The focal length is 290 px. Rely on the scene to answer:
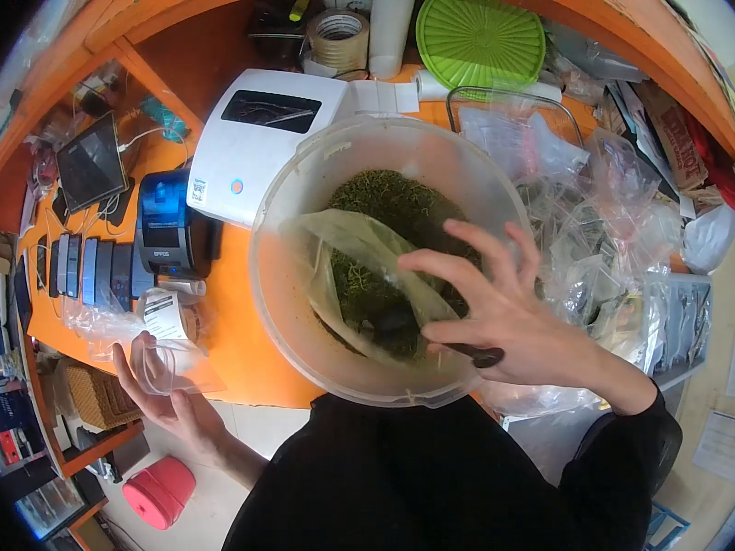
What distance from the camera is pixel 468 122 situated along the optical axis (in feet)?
1.38

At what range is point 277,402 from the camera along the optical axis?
17.32 inches

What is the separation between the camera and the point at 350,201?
0.34 metres

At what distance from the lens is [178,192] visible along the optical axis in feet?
1.15

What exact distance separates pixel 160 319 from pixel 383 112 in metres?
0.52

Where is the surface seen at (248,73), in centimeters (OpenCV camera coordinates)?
(-17.1, -27.8, 29.5)

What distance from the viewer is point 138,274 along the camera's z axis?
0.43 metres

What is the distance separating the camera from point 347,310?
0.31 metres

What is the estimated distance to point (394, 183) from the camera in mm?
329

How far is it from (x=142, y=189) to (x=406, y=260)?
1.498 ft

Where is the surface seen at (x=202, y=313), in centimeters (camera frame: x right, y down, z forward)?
(-29.3, 6.7, 44.1)

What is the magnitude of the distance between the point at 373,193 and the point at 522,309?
222 millimetres

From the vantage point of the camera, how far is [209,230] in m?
0.43

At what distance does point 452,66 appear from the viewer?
14.97 inches

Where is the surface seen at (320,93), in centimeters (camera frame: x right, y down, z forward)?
(-6.0, -22.1, 29.2)
